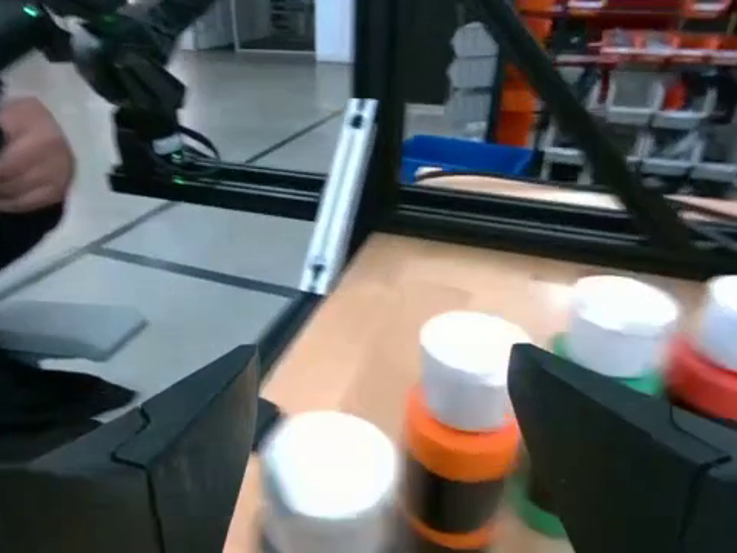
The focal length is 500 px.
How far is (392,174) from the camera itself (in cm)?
39.9

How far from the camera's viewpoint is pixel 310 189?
458 mm

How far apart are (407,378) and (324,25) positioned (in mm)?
4974

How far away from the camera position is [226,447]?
0.270ft

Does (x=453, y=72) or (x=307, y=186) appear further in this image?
(x=453, y=72)

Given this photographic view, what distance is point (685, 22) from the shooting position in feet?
5.440

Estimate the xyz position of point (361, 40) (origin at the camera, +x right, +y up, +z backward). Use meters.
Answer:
(-0.006, 0.168, -0.358)

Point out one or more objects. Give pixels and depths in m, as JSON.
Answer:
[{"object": "small orange white-capped paint bottle", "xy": [464, 415], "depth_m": 0.134}]

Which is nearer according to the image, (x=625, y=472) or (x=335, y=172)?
(x=625, y=472)

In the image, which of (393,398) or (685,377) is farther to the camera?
(393,398)

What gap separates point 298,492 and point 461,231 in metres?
0.330

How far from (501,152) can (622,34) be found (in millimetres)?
543

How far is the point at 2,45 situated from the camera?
10.78 inches

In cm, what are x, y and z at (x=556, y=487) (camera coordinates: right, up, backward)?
(3.3, -3.7, -8.9)

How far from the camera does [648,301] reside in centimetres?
15.4

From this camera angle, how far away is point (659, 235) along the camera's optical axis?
36.8cm

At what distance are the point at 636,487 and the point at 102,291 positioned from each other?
205.1 centimetres

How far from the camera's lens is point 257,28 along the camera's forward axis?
4.791m
